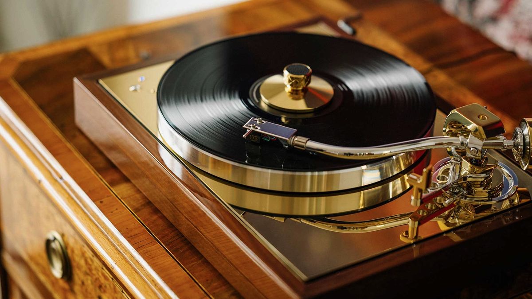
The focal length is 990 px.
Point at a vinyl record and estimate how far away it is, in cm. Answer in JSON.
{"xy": [342, 122], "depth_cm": 102.4}
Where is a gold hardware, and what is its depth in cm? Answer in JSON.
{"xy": [295, 90], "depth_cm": 104.8}
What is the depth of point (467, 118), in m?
0.946
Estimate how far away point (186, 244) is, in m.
1.008
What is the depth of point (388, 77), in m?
1.099
